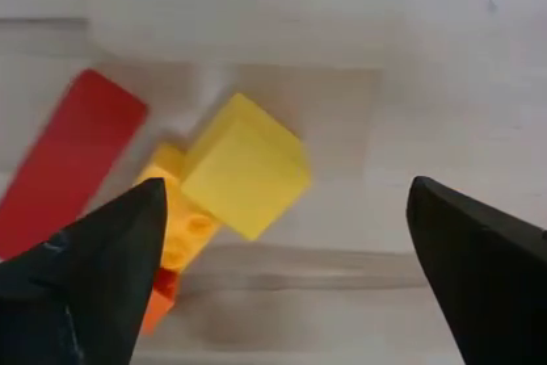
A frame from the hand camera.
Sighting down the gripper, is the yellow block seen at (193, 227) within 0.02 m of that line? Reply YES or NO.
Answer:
NO.
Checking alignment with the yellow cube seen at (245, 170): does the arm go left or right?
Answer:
Left.
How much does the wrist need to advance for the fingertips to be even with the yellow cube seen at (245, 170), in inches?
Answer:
0.7 in.
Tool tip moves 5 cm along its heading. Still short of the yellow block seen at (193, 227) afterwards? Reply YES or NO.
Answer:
NO.
